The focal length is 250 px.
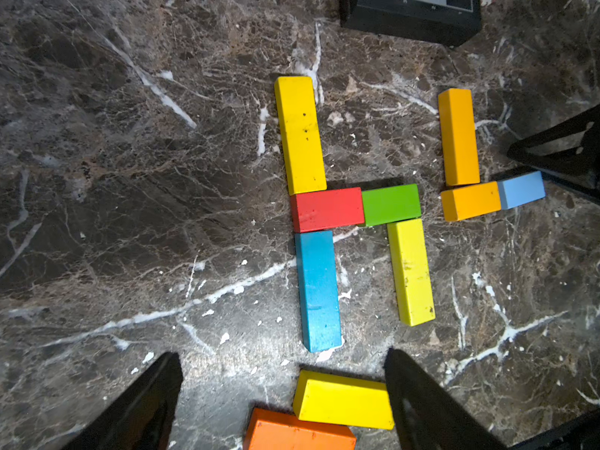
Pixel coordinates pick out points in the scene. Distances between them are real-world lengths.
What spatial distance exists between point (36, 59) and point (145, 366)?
8.43 inches

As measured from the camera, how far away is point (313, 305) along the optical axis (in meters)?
0.205

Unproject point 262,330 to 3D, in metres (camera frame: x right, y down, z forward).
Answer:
(-0.032, 0.080, 0.206)

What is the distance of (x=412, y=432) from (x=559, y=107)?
1.415 ft

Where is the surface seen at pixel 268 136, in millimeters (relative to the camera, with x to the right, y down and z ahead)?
(-28, -70, 210)

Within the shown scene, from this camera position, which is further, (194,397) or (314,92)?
(314,92)

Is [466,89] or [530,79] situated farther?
[530,79]

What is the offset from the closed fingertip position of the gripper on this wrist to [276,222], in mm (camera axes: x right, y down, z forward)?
(-13, -50, 115)

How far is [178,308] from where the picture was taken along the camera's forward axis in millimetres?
184

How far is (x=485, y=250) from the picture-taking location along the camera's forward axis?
290 millimetres

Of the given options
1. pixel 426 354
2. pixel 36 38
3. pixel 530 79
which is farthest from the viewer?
pixel 530 79

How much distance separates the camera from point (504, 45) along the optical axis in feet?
1.015

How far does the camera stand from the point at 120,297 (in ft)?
0.560

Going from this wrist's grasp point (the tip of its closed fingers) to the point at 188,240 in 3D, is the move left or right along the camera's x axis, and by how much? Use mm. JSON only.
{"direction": "left", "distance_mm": 78}

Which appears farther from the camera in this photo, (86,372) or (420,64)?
(420,64)

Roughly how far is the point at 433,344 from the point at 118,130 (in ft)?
1.076

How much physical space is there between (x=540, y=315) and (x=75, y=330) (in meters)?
0.455

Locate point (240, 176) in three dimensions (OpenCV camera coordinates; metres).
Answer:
(-0.050, -0.037, 0.202)

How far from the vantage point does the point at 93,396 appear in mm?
164

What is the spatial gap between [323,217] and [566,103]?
1.211 feet

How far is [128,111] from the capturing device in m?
0.174

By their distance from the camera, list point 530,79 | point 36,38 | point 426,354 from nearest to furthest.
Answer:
1. point 36,38
2. point 426,354
3. point 530,79

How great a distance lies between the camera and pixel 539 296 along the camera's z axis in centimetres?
31.7

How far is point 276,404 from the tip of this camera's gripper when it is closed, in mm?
144

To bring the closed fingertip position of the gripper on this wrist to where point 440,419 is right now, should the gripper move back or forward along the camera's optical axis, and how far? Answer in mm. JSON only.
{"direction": "back", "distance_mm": 28}

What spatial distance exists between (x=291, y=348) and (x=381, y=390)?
0.085 meters

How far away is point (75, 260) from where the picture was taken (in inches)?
6.36
